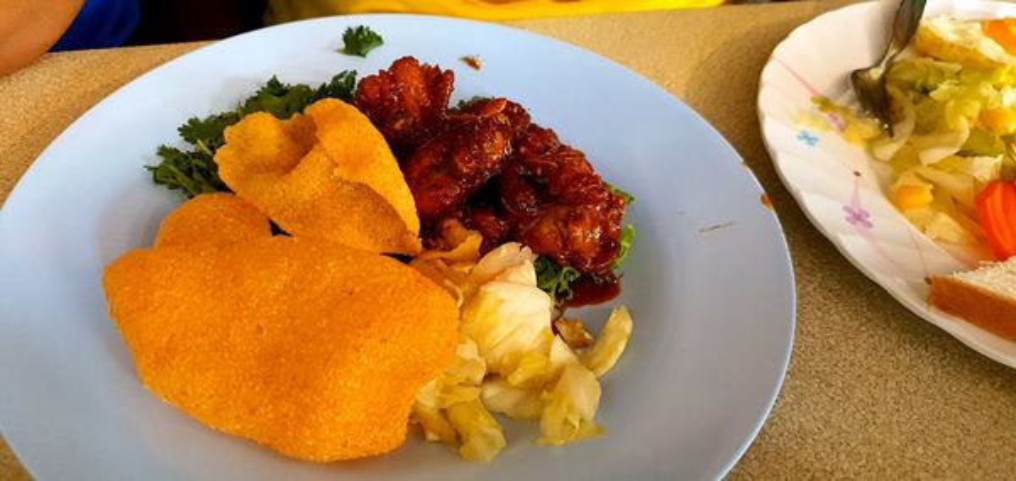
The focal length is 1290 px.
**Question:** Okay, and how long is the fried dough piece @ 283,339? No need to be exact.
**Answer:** 10 centimetres

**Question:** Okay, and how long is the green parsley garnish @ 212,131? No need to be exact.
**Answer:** 9 centimetres

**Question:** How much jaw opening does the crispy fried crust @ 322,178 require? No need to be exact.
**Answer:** 5 centimetres

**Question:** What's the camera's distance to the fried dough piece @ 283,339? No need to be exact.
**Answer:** 38 centimetres

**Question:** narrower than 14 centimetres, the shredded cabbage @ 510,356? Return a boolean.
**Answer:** True

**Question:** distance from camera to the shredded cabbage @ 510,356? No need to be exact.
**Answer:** 43 centimetres

